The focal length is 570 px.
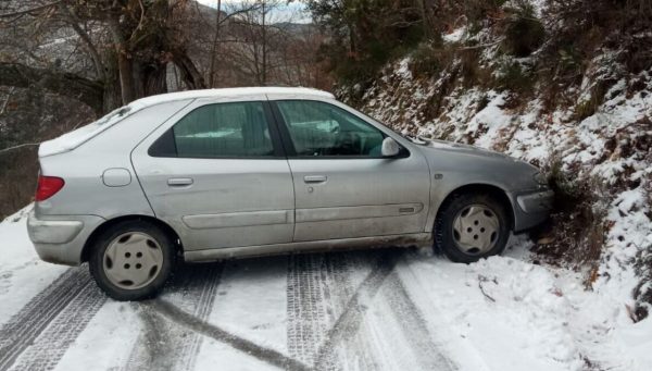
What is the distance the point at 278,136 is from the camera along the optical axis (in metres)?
4.86

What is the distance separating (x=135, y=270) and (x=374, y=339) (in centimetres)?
206

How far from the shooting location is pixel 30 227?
4598mm

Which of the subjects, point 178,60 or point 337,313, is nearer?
point 337,313

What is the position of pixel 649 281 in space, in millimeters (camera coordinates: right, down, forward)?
(2243, 664, 3986)

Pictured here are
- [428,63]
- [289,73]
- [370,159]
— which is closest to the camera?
[370,159]

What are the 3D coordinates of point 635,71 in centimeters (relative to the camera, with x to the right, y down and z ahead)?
(320, -118, 595)

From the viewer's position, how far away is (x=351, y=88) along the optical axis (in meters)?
15.3

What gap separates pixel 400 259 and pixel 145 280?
234cm

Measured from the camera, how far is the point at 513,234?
18.0ft

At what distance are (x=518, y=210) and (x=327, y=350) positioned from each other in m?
2.38

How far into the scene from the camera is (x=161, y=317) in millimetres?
4473

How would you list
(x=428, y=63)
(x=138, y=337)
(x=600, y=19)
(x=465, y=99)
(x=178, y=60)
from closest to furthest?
1. (x=138, y=337)
2. (x=600, y=19)
3. (x=465, y=99)
4. (x=428, y=63)
5. (x=178, y=60)

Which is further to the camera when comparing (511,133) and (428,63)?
(428,63)

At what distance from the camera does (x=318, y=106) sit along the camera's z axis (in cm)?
501

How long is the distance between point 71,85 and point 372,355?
1403cm

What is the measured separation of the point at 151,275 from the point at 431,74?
7.61 meters

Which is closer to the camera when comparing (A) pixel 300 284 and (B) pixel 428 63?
(A) pixel 300 284

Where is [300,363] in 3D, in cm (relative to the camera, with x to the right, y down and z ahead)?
(-16, 115, 370)

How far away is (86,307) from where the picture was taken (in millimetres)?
4707

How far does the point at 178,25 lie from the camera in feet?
44.1

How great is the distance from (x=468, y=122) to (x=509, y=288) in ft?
13.7

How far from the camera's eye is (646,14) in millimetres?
5680
